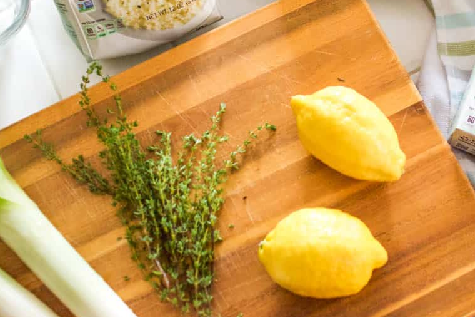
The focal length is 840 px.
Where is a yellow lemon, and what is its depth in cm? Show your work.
Pixel: (322, 252)
Endpoints: (259, 250), (386, 257)
Size in pixels = sqrt((386 - 259)**2 + (257 - 250)**2) = 127 px
Real size ~ 9.0 cm
Distance from the camera = focal length * real size / size in pixels = 840 * 9.0 / 127 = 59.5 cm
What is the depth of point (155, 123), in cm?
66.2
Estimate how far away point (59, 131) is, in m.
0.660
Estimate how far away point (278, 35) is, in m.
0.681
